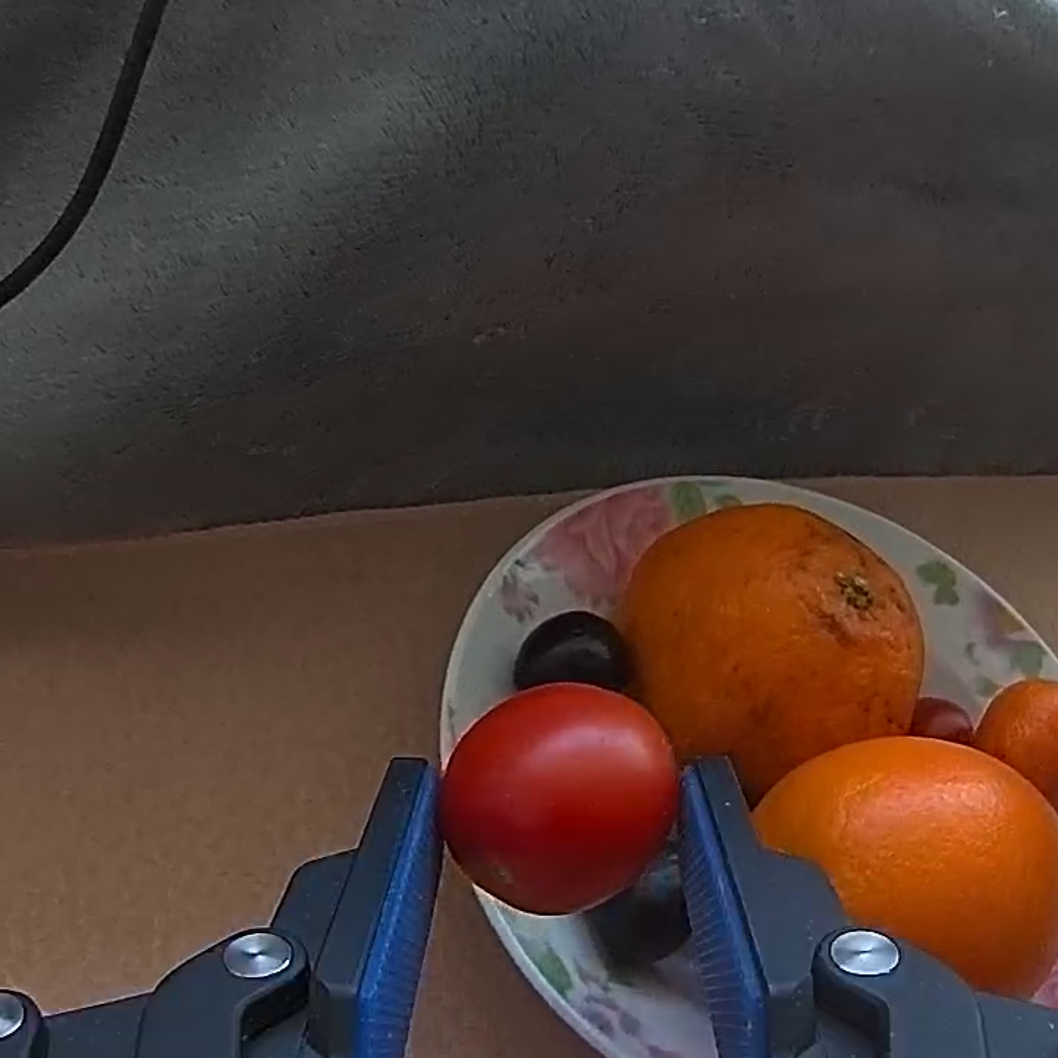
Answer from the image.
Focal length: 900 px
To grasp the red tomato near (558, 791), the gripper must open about 3.2 centimeters.
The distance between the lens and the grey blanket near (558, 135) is 16.1 centimeters.
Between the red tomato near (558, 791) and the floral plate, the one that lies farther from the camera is the floral plate.
